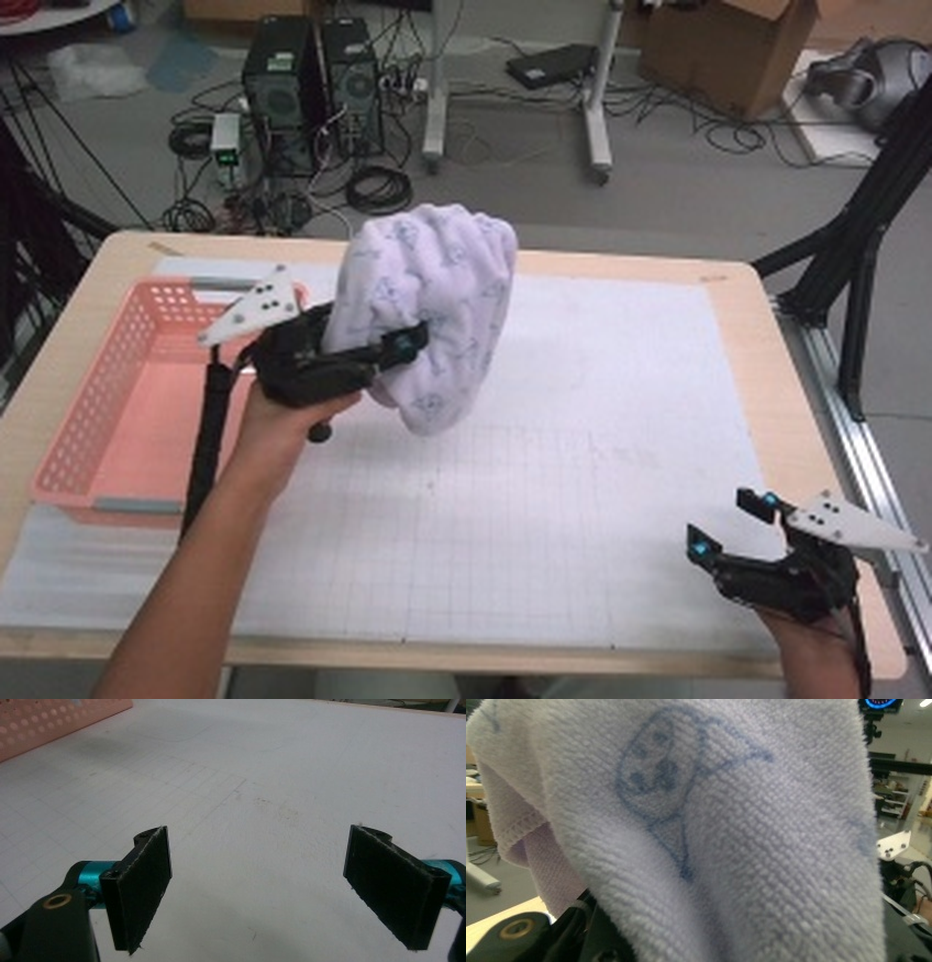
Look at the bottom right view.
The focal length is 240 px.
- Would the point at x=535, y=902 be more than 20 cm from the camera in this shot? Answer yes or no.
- Yes
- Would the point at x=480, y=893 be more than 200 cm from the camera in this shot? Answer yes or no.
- No
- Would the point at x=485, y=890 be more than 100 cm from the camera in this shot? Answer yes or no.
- Yes
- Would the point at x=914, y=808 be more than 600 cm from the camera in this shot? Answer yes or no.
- No
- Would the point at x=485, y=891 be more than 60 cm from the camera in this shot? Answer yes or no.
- Yes
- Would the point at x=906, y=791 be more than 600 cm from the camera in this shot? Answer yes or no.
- No
